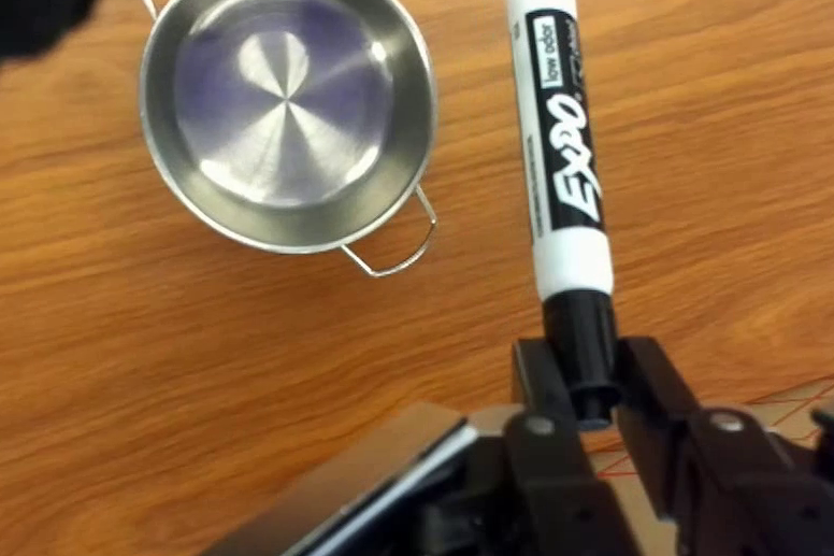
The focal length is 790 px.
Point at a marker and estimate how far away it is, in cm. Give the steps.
Pixel: (572, 255)
Opposite edges: (529, 200), (601, 192)
Apparent span = √((601 − 529)² + (200 − 192)²) = 72 px
Physical span ≈ 1.7 cm
Distance from the camera = focal length × physical span ÷ apparent span = 790 × 1.7 ÷ 72 = 18.7 cm
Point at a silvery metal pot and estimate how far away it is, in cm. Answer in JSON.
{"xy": [285, 67], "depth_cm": 30.2}
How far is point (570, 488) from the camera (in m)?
0.10
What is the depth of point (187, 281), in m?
0.33
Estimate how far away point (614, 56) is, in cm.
35.2
